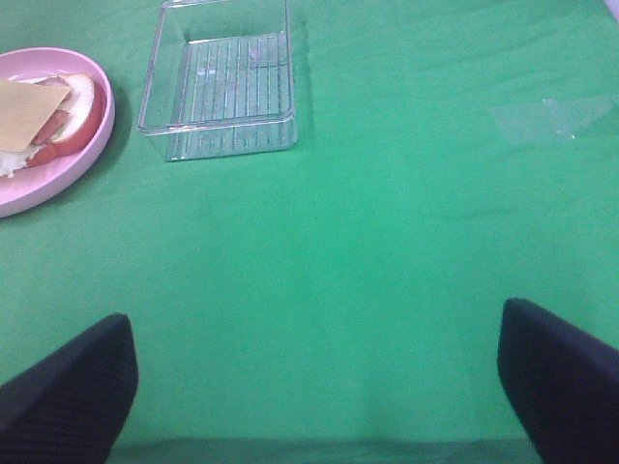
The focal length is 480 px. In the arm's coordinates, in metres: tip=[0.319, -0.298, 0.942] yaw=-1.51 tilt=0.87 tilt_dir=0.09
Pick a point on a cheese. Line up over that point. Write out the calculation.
Cheese: at (26, 103)
Going straight down, the gripper lands at: (312, 426)
Offset right in the image ≈ -0.261 m
Offset up in the image ≈ 0.276 m
Image right, in the arm's axes = (cos(yaw), sin(yaw)) = (cos(-1.51), sin(-1.51)) = (0.061, -0.998)
Image up, in the arm's axes = (-sin(yaw), cos(yaw)) = (0.998, 0.061)
Move = offset right × image right + offset up × image up = -0.261 × (0.061, -0.998) + 0.276 × (0.998, 0.061) = (0.260, 0.277) m
Goal = tip + move = (0.319, -0.298) + (0.260, 0.277) = (0.579, -0.021) m
Length of the move = √(0.260² + 0.277²) = 0.380 m
Already lined up (within 0.02 m)? 0.380 ≥ 0.02, so no
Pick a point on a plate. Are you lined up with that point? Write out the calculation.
Plate: at (33, 186)
Going straight down, the gripper lands at: (312, 426)
Offset right in the image ≈ -0.242 m
Offset up in the image ≈ 0.198 m
Image right, in the arm's axes = (cos(yaw), sin(yaw)) = (cos(-1.51), sin(-1.51)) = (0.061, -0.998)
Image up, in the arm's axes = (-sin(yaw), cos(yaw)) = (0.998, 0.061)
Move = offset right × image right + offset up × image up = -0.242 × (0.061, -0.998) + 0.198 × (0.998, 0.061) = (0.183, 0.254) m
Goal = tip + move = (0.319, -0.298) + (0.183, 0.254) = (0.502, -0.044) m
Length of the move = √(0.183² + 0.254²) = 0.313 m
Lined up (within 0.02 m)? 0.313 ≥ 0.02, so no
